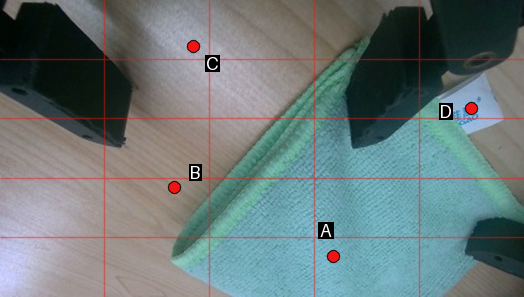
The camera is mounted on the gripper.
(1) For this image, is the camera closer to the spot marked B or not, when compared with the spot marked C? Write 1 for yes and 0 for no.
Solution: 0
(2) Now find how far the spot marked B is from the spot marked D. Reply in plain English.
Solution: They're about 12.4 centimeters apart.
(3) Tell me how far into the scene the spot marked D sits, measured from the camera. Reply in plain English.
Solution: 9.8 centimeters, roughly.
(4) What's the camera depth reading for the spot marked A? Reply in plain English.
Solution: Somewhere near 10.5 centimeters.
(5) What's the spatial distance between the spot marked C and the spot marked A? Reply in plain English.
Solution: The distance is about 9.4 centimeters.
